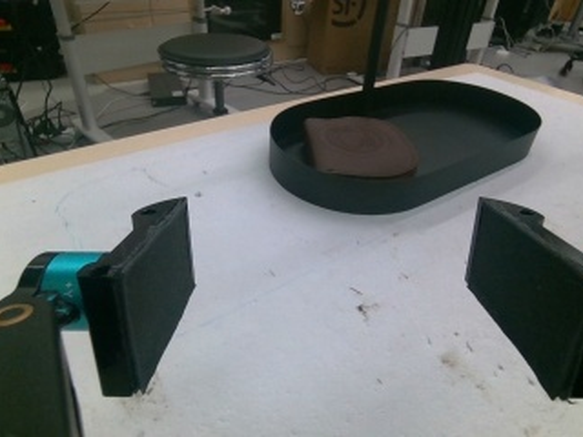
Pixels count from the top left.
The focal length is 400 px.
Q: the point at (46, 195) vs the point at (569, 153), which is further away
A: point at (569, 153)
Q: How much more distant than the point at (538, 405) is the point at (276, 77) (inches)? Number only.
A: 91.9
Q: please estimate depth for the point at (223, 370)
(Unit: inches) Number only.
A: 7.5
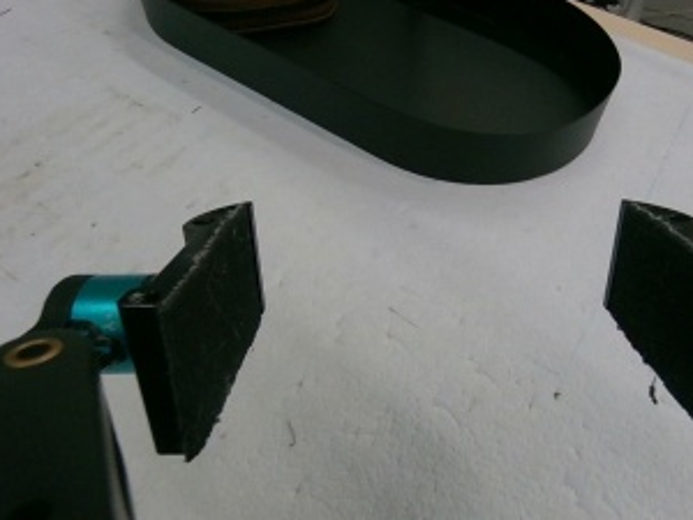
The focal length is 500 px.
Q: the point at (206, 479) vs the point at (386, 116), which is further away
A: point at (386, 116)
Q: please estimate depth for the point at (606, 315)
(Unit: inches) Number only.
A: 7.2
